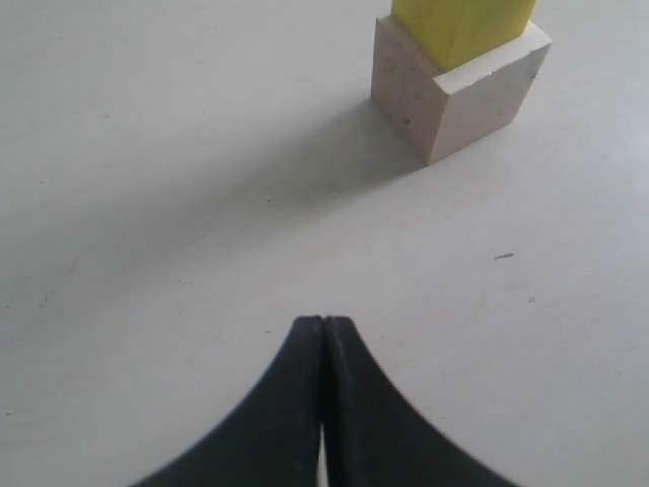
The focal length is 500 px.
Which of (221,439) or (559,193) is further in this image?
(559,193)

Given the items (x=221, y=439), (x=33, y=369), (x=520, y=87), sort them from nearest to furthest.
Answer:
(x=221, y=439)
(x=33, y=369)
(x=520, y=87)

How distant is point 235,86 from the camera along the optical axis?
0.407m

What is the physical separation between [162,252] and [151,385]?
8.7 cm

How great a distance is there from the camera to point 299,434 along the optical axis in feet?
0.230

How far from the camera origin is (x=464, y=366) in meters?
0.302

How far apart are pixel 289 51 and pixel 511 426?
1.058ft

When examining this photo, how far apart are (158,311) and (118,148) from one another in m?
0.138

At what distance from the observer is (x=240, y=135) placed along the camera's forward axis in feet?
1.264

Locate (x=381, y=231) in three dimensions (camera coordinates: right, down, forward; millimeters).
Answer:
(41, 7, 344)

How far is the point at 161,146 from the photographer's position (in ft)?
1.256

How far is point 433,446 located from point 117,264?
31.3 centimetres

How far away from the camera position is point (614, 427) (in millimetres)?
285

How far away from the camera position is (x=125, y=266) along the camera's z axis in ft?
1.114

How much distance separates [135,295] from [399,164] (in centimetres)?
20.5

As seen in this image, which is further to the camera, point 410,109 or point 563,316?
point 410,109

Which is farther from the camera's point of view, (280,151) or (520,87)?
(280,151)

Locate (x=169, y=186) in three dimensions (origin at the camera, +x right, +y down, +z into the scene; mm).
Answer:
(-112, -26, 367)

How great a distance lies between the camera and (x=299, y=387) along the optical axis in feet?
0.277

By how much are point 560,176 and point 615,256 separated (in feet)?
0.216

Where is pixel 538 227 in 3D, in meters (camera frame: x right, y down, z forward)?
(0.147, 0.005, 0.342)

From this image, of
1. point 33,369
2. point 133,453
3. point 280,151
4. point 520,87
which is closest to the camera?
point 133,453

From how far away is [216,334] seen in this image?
0.317 meters
